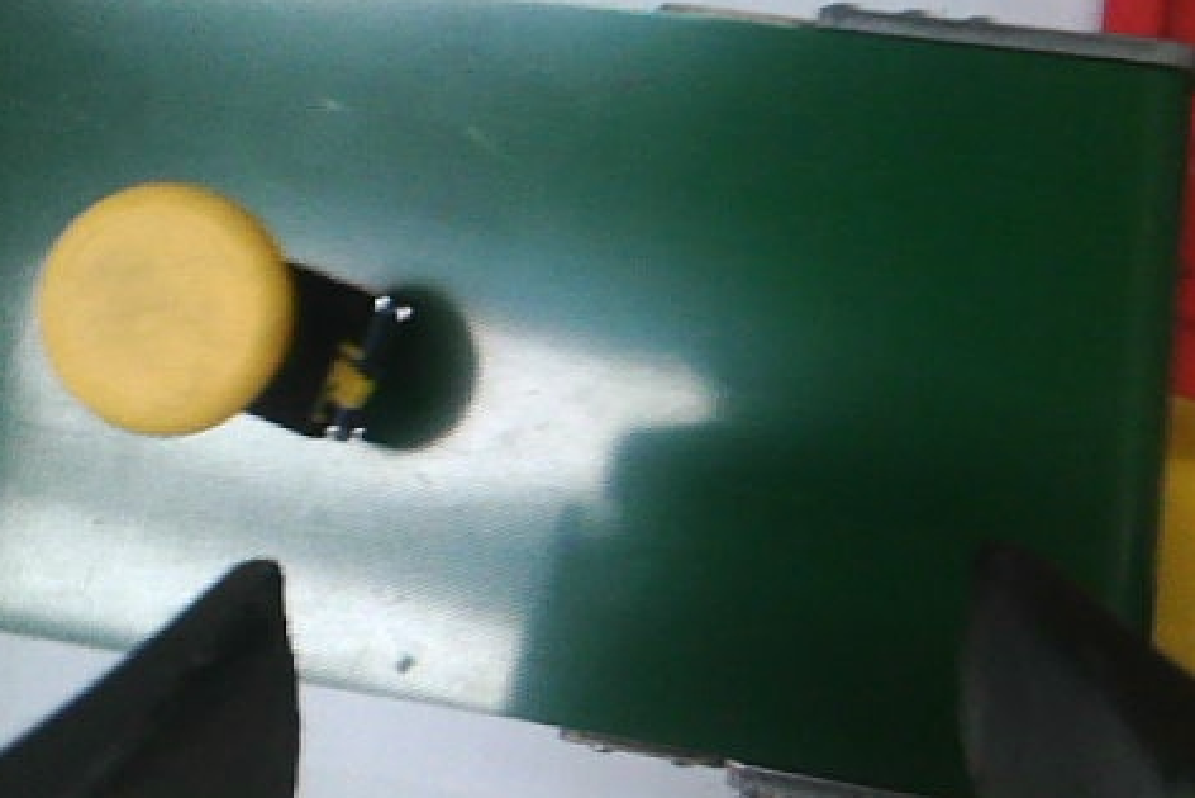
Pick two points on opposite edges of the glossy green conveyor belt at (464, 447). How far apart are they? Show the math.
Actual size ≈ 14.1 cm
Endpoints: (438, 699), (511, 4)
Size in the image = √((511 − 438)² + (699 − 4)²) = 699 px
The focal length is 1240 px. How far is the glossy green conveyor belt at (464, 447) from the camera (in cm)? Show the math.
Distance from the camera = focal length × actual size / size in the image = 1240 × 14.1 / 699 = 25.0 cm
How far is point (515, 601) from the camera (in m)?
0.25
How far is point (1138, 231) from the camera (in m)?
0.25
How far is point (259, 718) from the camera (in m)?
0.10
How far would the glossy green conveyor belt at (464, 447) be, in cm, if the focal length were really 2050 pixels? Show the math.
Distance from the camera = focal length × actual size / size in the image = 2050 × 14.1 / 699 = 41.4 cm
